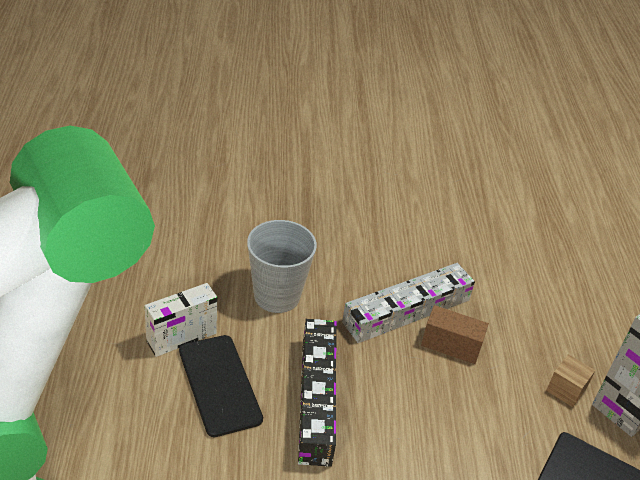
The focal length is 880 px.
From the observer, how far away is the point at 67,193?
63.5cm

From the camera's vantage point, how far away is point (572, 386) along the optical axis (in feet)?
3.634

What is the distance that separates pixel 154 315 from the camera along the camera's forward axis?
1.077 metres

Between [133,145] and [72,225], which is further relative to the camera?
[133,145]

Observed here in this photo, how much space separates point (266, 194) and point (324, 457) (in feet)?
1.618

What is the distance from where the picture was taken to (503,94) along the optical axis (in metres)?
1.657

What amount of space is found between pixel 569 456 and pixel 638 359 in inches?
5.59

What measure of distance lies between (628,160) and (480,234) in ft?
1.208

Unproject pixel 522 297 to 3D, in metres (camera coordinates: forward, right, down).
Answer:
(1.263, 0.290, 0.082)

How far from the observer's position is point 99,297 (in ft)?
3.888

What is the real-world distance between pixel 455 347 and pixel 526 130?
57.3cm

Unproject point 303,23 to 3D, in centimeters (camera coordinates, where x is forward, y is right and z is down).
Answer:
(178.1, -3.3, -43.8)

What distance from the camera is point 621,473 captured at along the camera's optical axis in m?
1.044

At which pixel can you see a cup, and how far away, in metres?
[281,250], 1.209 metres

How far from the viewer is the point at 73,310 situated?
28.10 inches

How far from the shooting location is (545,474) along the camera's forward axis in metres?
1.033

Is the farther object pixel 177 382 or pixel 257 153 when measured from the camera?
pixel 257 153

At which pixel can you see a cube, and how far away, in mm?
[570,380], 1106 mm

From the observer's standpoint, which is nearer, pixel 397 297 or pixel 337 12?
pixel 397 297
